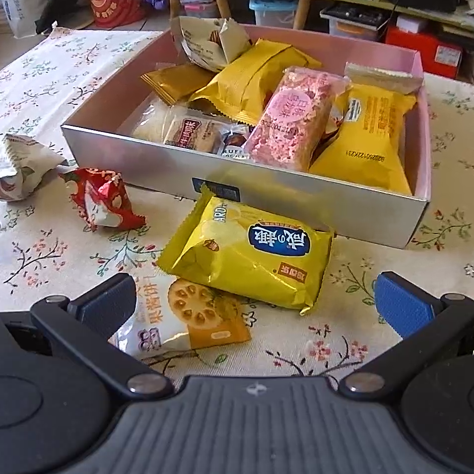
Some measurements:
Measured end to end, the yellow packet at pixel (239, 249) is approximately 82 millimeters.
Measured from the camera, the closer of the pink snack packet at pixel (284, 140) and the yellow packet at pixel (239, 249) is the yellow packet.
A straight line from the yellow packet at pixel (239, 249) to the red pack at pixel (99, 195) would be 96 millimeters long.
